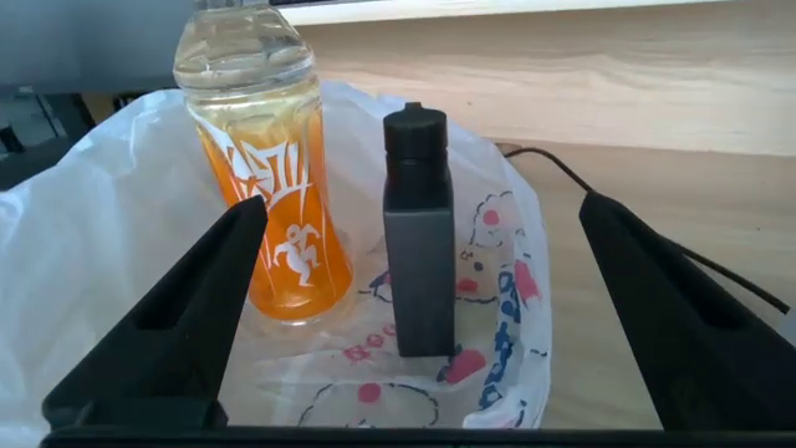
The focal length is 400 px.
Give three numbers, x, y, z, in mm: the position of the orange bottle relative to the camera, with axes x right, y down, z forward.
(-66, -64, 179)
